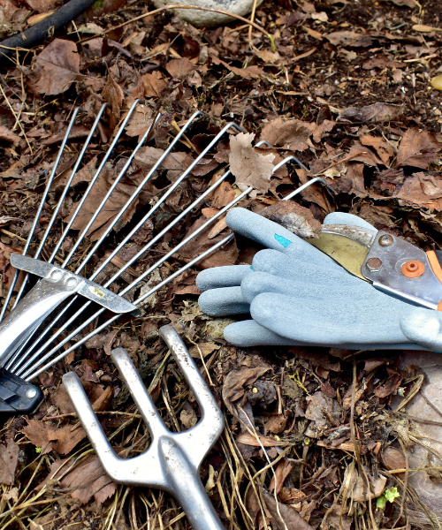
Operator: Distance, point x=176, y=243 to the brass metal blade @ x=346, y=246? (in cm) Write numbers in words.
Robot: fourteen centimetres
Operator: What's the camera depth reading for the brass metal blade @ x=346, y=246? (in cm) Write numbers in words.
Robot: forty centimetres
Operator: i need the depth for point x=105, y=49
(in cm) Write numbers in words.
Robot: fifty-eight centimetres
